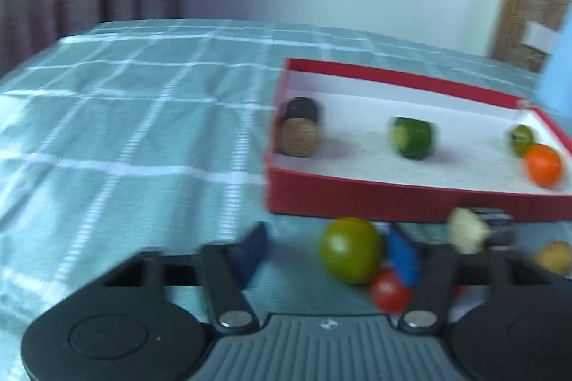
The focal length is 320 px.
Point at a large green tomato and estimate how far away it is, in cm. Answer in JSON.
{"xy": [350, 256], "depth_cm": 13.9}
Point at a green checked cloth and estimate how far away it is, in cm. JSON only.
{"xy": [127, 122], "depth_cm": 23.1}
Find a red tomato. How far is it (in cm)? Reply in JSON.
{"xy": [388, 291], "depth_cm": 13.1}
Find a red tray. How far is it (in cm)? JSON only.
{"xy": [430, 198], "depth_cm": 17.7}
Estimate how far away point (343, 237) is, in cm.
14.4
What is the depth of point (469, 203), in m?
0.180
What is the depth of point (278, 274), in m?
0.150
